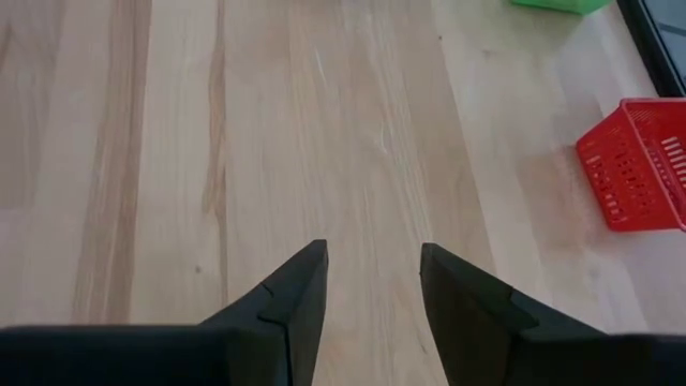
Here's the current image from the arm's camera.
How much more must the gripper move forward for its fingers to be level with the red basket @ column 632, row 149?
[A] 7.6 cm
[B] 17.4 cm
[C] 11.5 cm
[B]
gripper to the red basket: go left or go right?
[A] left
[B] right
[B]
